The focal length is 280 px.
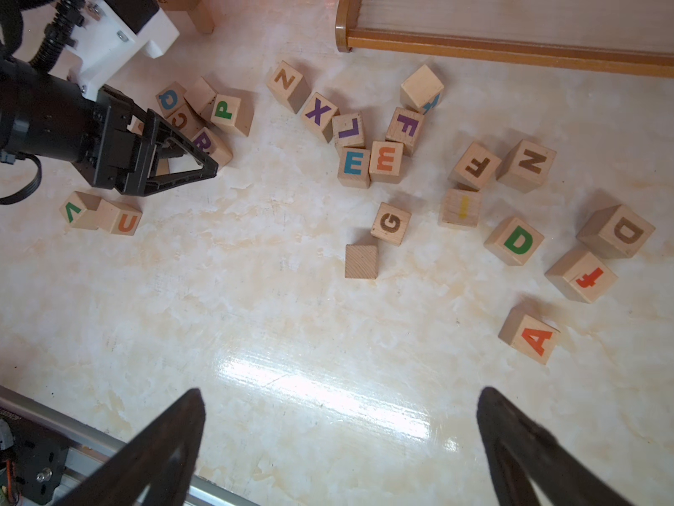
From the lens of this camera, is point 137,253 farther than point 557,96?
Yes

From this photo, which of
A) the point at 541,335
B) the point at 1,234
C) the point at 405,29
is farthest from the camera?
the point at 1,234

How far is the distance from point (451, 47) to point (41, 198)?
53.1 centimetres

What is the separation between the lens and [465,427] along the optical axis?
0.268 meters

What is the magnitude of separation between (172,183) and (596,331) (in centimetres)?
40.2

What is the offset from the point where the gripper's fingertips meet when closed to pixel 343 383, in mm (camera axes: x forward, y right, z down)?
(194, 6, 75)

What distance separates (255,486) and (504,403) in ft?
1.040

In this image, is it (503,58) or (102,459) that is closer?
(503,58)

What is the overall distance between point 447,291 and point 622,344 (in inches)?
5.91

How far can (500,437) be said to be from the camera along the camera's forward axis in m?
0.083

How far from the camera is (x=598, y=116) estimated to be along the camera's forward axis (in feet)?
0.861

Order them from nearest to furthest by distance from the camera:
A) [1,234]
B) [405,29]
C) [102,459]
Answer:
1. [405,29]
2. [102,459]
3. [1,234]

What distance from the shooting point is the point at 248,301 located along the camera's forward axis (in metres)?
0.314

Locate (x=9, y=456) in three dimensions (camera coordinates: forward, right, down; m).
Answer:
(0.345, -0.392, 0.226)

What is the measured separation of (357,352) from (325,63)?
0.297 meters

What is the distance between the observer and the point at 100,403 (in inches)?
13.38

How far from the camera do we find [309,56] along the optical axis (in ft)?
1.047

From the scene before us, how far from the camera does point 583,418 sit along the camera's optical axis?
0.252 m

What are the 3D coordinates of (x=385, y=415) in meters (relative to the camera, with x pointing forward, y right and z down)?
(0.282, 0.048, 0.149)

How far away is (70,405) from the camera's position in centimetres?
34.7

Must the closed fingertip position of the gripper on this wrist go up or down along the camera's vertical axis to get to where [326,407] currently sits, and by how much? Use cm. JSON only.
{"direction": "down", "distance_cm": 9.8}

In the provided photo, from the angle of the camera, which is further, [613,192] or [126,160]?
[613,192]

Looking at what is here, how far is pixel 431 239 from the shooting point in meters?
0.283

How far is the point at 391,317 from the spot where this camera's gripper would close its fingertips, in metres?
0.198

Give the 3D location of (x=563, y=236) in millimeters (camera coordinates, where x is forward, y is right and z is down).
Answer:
(262, 210, -14)

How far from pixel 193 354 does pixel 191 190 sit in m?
0.177

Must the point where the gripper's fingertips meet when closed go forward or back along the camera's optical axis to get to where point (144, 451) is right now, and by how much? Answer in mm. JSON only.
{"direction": "back", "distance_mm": 25}
